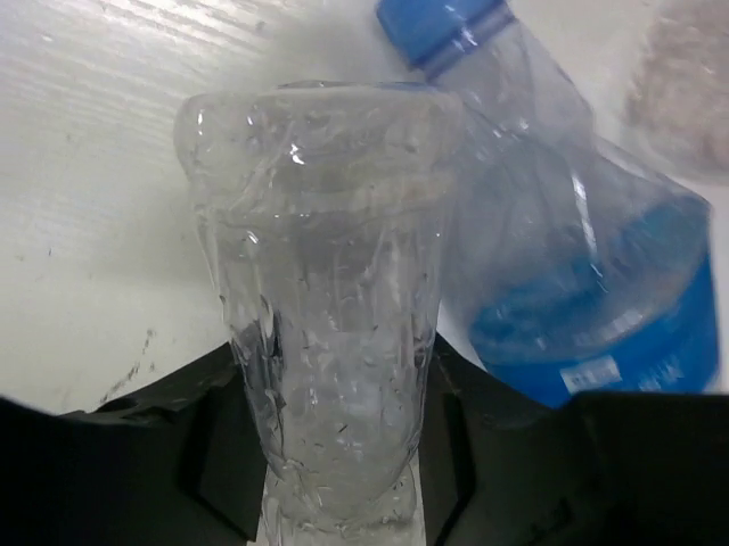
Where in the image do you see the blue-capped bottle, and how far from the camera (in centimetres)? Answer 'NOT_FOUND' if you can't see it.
[592, 307], 12.9 centimetres

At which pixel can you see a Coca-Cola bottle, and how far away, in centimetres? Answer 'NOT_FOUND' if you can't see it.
NOT_FOUND

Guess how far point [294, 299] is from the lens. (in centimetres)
10.9 centimetres

